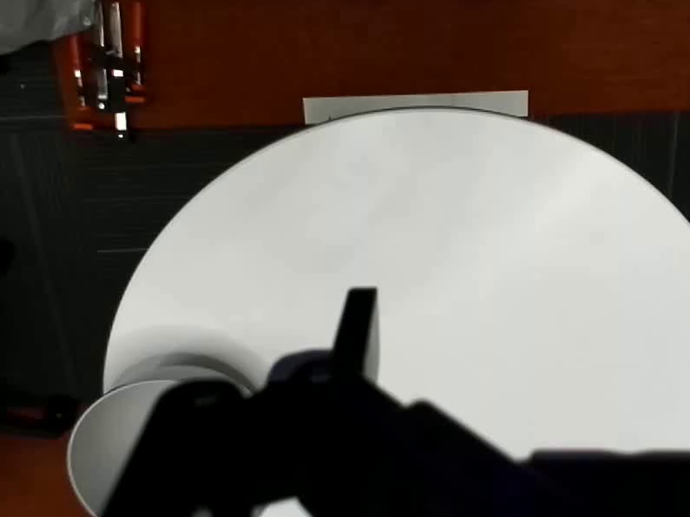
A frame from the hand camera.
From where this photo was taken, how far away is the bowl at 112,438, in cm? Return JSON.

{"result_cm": 58.8}

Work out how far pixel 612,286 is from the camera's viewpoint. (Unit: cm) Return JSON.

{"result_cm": 55.7}

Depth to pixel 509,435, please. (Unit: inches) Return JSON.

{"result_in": 24.5}

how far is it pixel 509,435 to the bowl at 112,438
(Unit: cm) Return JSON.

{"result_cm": 36.4}

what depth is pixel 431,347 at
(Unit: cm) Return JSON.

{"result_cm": 59.2}

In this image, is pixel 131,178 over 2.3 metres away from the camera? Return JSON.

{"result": false}

